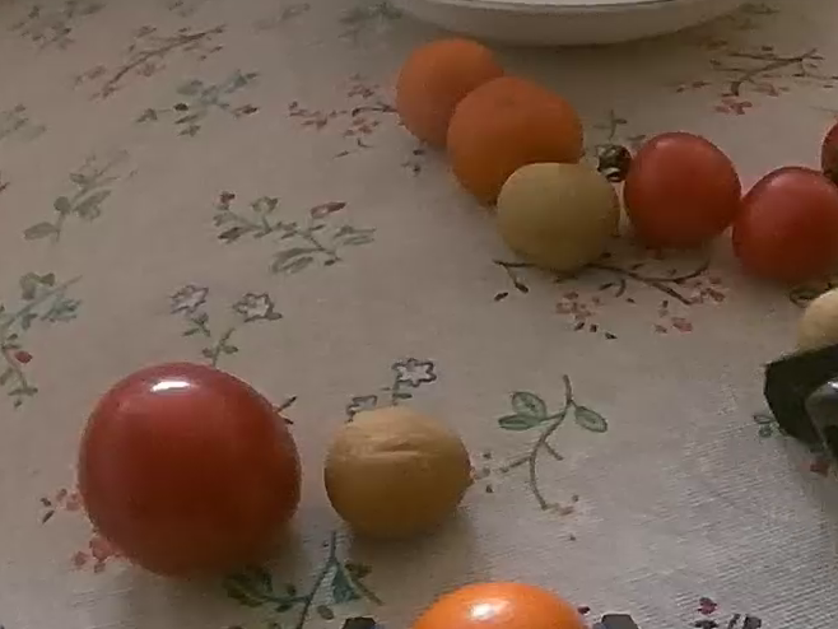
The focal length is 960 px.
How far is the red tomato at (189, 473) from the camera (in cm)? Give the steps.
Real span ≈ 3.9 cm
Opposite edges: (189, 363), (189, 573)
Span in pixels = 573 - 363 = 210 px
Distance = focal length × real span / span in pixels = 960 × 3.9 / 210 = 17.8 cm
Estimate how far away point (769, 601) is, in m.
0.17
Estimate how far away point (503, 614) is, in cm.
14.0
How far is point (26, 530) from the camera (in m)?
0.19
